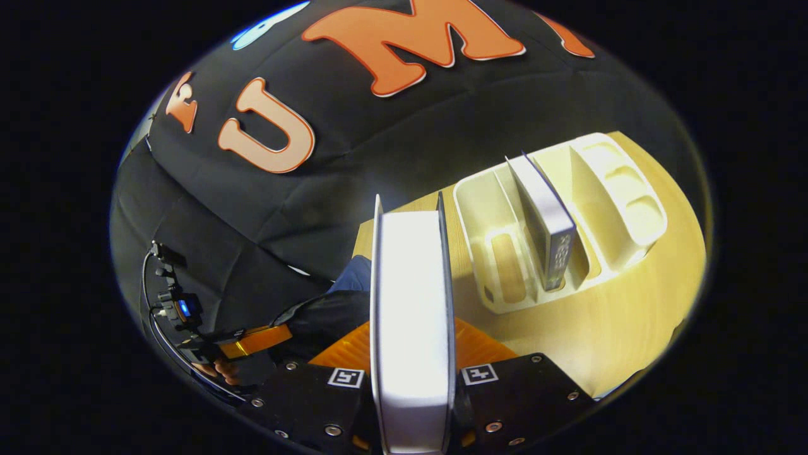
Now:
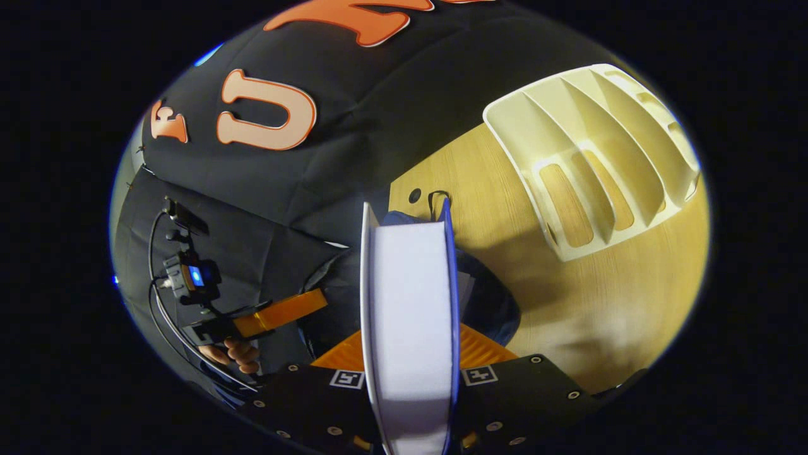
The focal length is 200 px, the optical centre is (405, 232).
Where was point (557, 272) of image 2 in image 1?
[490, 322]
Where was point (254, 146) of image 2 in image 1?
[247, 160]
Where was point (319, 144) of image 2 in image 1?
[305, 176]
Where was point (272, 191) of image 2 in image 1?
[250, 208]
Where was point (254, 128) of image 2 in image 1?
[253, 144]
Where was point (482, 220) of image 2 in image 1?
hidden
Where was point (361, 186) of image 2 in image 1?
[332, 222]
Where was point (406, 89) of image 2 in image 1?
[397, 146]
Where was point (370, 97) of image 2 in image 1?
[364, 146]
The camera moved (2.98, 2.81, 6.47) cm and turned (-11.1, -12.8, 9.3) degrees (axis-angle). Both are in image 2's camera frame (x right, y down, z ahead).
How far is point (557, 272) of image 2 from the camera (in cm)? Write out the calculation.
Match in image 1: (490, 322)
Lens distortion: too large to triangulate
Estimated depth ≈ 28.0 cm
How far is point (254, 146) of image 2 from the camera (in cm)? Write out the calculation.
Match in image 1: (247, 160)
Lens distortion: too large to triangulate
Estimated depth ≈ 40.2 cm
